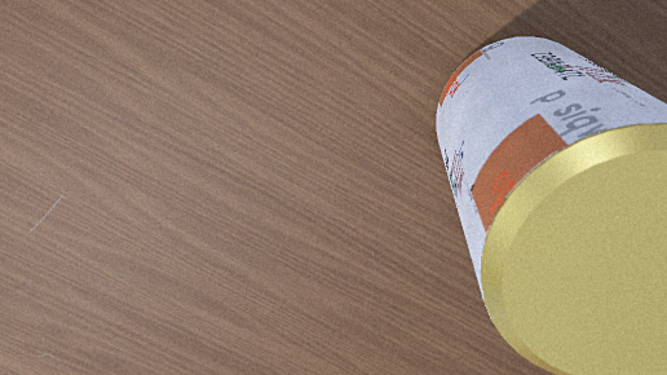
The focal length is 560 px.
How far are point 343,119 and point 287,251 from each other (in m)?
0.069

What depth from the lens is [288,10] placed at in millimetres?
221

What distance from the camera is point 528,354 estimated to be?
13.2cm

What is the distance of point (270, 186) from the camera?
0.826ft

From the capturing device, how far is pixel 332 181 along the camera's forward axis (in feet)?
0.815

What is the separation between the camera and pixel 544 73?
0.521ft

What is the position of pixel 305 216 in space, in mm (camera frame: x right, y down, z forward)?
(-12, 13, 256)

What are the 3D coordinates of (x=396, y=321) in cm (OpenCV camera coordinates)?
(3.1, 6.5, 27.6)

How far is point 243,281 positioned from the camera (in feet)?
0.895

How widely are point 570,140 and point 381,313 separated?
177 millimetres

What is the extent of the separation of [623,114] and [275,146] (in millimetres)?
154

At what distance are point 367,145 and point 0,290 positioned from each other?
0.641ft

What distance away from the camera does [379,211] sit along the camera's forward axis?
9.94 inches

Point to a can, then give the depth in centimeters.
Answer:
(601, 215), 11.4 centimeters

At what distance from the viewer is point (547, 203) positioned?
0.373 feet
